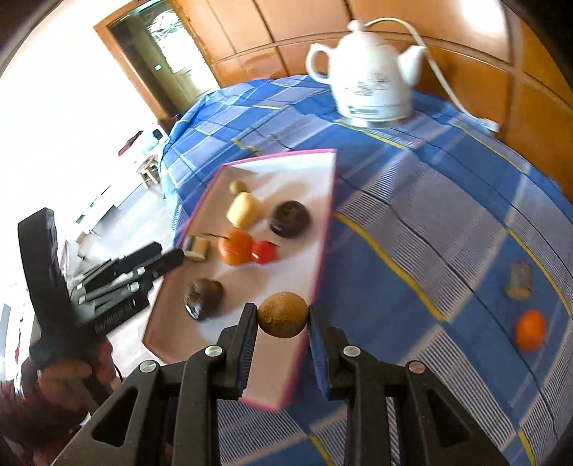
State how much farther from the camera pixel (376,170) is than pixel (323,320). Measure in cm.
16

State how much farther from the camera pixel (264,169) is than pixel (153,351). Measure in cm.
11

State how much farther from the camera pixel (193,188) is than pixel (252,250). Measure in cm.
16

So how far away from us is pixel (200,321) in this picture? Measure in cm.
22

